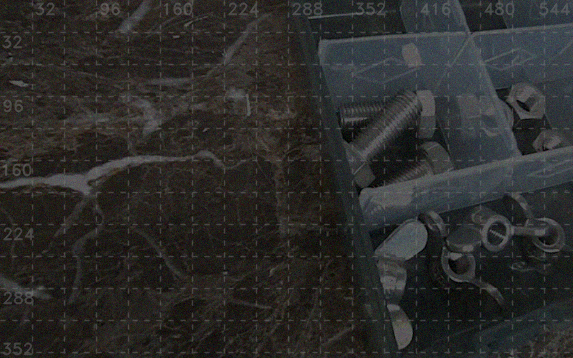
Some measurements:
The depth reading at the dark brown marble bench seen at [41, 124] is 23.3 centimeters.
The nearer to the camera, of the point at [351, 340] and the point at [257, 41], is the point at [351, 340].
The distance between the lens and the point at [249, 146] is 23.2 centimeters.
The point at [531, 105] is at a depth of 23.9 centimeters.
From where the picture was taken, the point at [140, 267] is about 21.0 centimeters away.
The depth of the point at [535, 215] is 21.9 centimeters.
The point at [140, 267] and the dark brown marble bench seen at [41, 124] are 8.0 centimeters apart.
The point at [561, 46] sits 21.1 centimeters from the camera.
